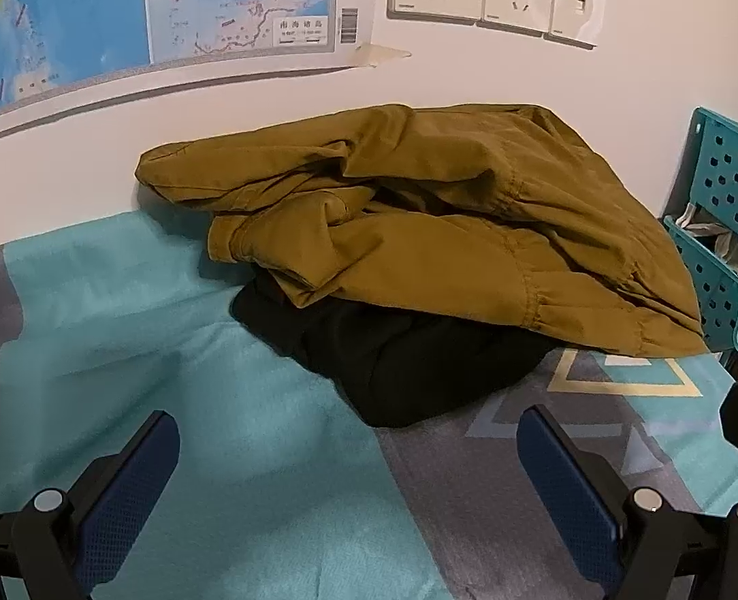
Is the point at <295, 87> nearer the camera than the point at <124, 352> is? Return a boolean. -> false
Tell me if the point at <572, 586> is beyond 9 cm from the camera. Return a boolean. -> true
Which lies at a shorter distance from the camera: the point at <220, 361> or the point at <597, 197>? -> point at <220, 361>
Identify whichever of the point at <331, 357> and the point at <524, 33> lies farther from the camera. -> point at <524, 33>
What is the direct line distance between the point at <524, 33> and the point at <124, 352> in cm? Number only. -> 43.6
